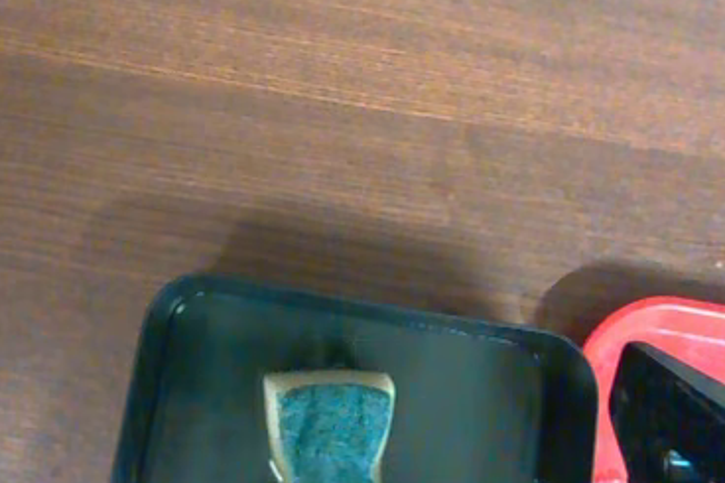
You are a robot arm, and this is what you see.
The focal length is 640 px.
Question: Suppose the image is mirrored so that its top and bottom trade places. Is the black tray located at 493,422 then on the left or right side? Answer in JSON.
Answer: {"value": "right"}

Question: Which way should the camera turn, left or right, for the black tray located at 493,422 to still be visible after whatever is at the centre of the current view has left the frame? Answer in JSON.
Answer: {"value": "right"}

